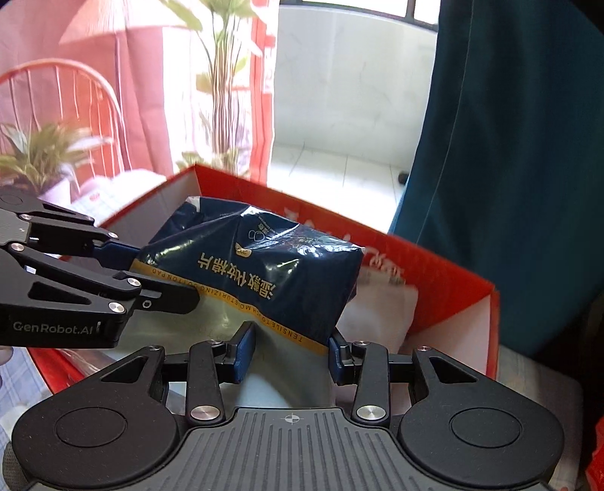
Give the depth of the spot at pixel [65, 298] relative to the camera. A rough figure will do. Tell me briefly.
Somewhere near 8 cm.
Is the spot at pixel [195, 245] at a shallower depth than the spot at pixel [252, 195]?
yes
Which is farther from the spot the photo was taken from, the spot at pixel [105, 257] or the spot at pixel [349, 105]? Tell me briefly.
Farther: the spot at pixel [349, 105]
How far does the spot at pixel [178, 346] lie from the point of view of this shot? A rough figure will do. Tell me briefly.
About 15 cm.
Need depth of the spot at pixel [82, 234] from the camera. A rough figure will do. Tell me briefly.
14 cm.
